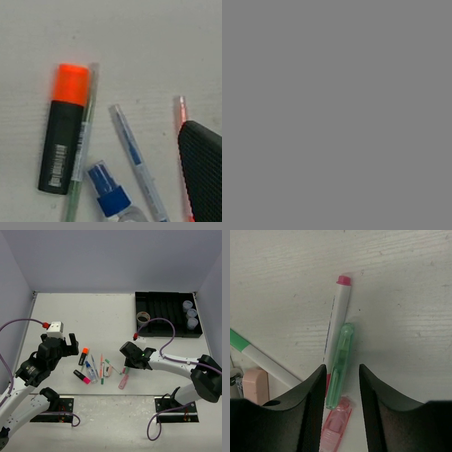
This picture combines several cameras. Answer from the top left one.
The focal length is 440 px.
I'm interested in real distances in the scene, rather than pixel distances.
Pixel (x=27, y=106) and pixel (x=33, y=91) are 1.3 centimetres apart.
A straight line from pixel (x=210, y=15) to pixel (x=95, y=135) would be 15.8 centimetres long.
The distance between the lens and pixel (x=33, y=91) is 36.1 centimetres.
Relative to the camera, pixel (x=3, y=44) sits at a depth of 36.2 centimetres.
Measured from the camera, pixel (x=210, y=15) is 41.3 centimetres away.
